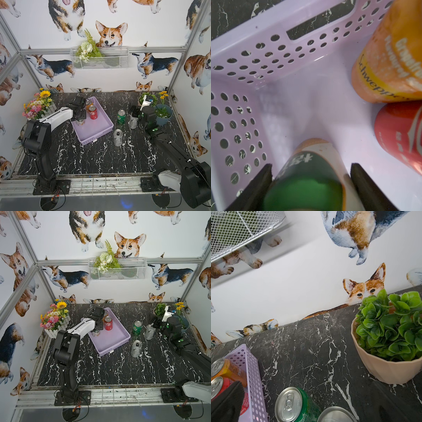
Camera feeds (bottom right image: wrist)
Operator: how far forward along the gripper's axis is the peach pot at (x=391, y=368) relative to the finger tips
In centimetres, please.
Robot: 9.2 cm
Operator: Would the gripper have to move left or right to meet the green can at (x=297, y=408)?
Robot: Left
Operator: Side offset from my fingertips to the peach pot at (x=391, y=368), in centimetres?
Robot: Right by 14.0 cm
